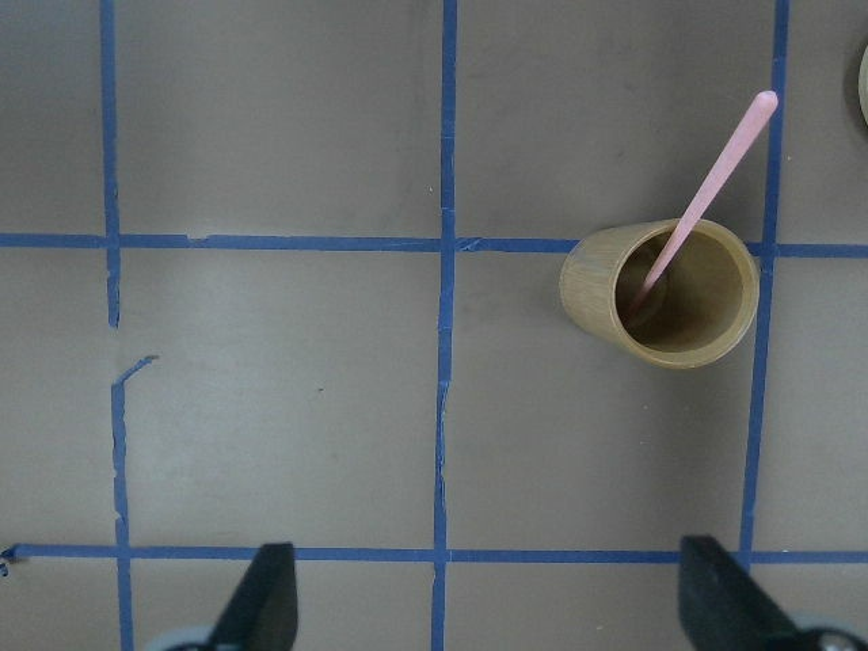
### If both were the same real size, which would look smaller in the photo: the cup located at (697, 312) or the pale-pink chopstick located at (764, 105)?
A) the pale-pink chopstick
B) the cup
B) the cup

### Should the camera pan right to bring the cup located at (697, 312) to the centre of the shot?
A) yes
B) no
A) yes

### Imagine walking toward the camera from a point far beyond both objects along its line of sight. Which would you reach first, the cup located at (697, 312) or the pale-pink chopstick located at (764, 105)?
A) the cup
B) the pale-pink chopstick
A) the cup

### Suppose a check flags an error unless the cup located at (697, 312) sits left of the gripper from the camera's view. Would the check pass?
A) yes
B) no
B) no

